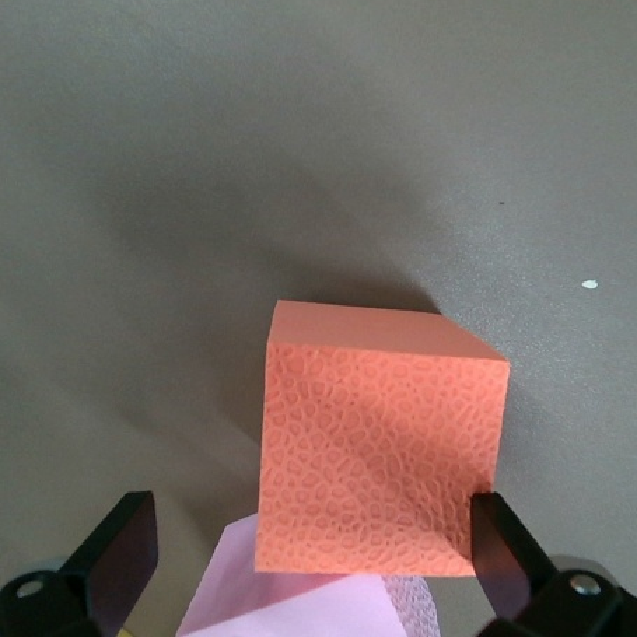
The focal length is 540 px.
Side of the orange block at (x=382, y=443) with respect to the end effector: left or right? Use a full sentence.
From the hand's current position, the orange block at (x=382, y=443) is to the right.

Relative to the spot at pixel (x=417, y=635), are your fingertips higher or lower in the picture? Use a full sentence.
In the picture, the fingertips appear higher than the spot at pixel (x=417, y=635).

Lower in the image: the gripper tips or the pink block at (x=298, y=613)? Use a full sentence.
In the image, the pink block at (x=298, y=613) appears lower than the gripper tips.

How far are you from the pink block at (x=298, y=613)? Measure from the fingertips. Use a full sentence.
The Euclidean distance from the gripper fingertips to the pink block at (x=298, y=613) is 3.1 cm.

